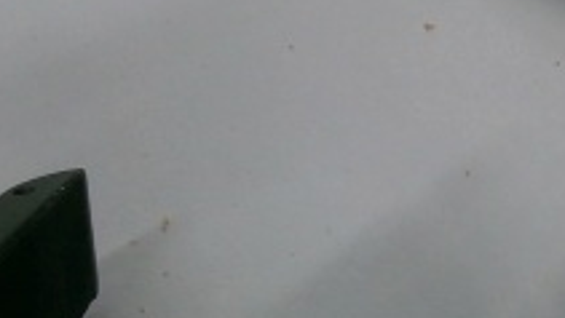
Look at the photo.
depth to point (328, 132): 13.2 cm
Euclidean point (129, 132)–point (328, 132): 4.4 cm
z offset point (89, 6) from point (204, 201): 2.3 cm
distance from camera to point (494, 126): 13.7 cm
point (129, 132) camera distance: 12.7 cm
lens-to-point (1, 129) distance: 12.4 cm
camera depth of point (429, 217): 12.4 cm
